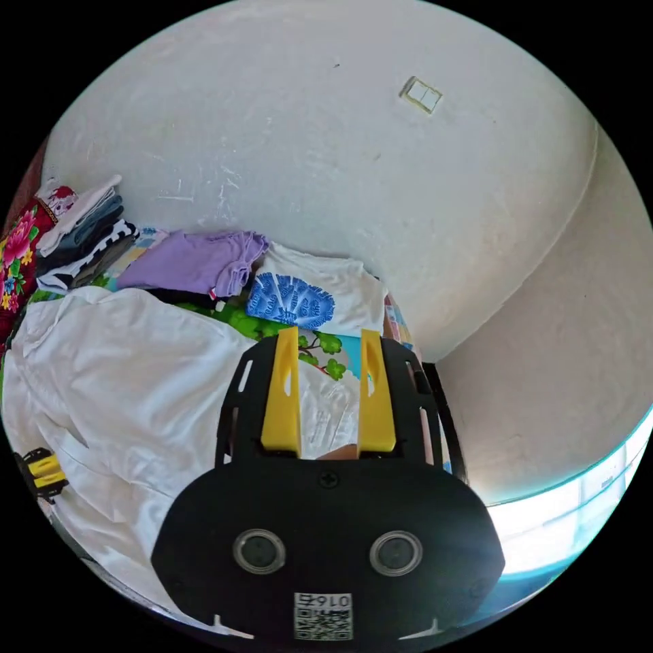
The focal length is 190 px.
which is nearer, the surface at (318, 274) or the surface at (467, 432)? That's the surface at (318, 274).
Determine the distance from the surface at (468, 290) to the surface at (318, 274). approx 0.844 metres
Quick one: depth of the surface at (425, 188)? About 0.485 metres from the camera.
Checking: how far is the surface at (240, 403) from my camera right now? About 0.071 metres from the camera.
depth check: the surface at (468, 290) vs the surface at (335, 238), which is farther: The surface at (468, 290) is the farther one.
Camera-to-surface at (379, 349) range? It's roughly 0.096 metres from the lens.
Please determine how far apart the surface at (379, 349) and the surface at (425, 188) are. Around 0.696 metres.
